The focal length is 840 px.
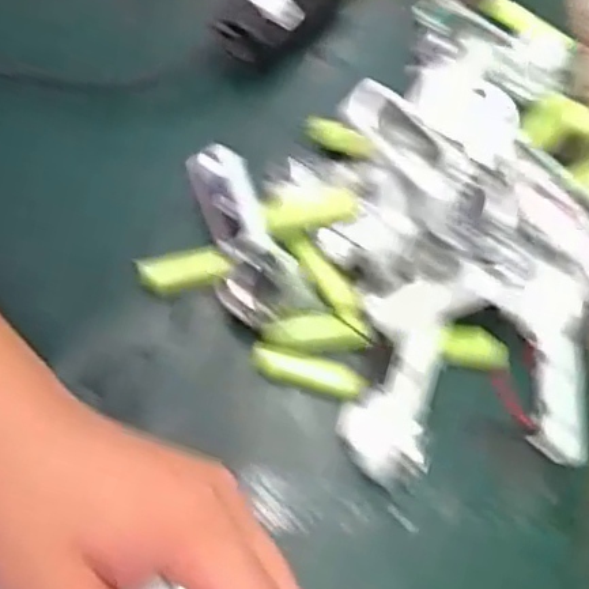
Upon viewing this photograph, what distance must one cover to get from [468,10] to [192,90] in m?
0.177

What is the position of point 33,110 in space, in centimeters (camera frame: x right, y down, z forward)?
(-15.0, -10.5, 47.4)

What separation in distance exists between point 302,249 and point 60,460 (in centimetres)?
18.5

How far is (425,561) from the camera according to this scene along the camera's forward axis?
41.2cm

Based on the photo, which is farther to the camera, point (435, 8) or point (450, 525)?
point (435, 8)

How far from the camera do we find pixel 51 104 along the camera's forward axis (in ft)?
1.555

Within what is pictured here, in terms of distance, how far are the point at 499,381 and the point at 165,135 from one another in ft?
0.737

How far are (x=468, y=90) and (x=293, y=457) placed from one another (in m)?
0.220

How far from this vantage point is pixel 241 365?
0.443 metres

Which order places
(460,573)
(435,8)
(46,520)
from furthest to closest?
(435,8), (460,573), (46,520)

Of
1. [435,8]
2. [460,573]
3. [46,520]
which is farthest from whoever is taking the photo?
[435,8]

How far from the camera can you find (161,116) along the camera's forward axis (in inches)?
18.50

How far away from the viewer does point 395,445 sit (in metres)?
0.408

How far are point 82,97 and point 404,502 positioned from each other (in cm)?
28.1

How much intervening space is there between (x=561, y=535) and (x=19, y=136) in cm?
35.7

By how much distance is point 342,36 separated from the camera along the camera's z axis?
0.517 m

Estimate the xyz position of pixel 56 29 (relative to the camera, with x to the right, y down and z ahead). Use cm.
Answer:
(-14.7, -16.4, 50.7)

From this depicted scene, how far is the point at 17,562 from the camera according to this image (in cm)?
29.6

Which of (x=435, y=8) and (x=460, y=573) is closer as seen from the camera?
(x=460, y=573)

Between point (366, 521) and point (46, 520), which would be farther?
point (366, 521)

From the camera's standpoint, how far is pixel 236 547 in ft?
0.972

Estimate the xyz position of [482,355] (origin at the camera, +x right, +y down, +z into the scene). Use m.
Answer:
(0.095, 0.031, 0.433)

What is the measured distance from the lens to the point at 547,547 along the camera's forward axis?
1.351ft
